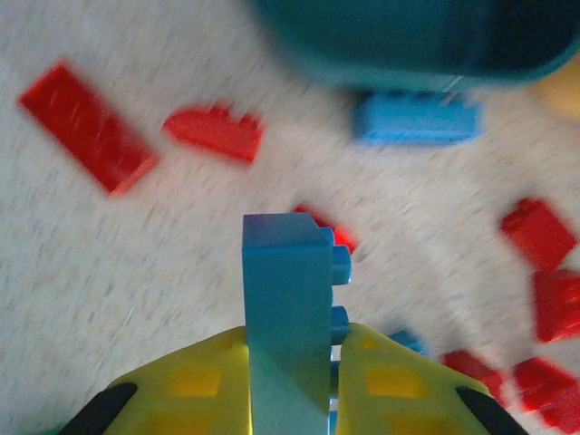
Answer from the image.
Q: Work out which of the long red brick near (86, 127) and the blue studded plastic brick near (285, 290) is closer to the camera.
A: The nearer one is the blue studded plastic brick.
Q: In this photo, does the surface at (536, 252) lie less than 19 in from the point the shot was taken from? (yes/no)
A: Yes
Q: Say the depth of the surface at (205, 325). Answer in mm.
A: 210 mm.
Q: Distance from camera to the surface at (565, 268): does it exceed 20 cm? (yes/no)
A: Yes
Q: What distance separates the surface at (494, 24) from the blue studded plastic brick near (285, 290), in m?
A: The distance is about 0.222 m.
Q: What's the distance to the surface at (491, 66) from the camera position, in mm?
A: Depth: 200 mm.
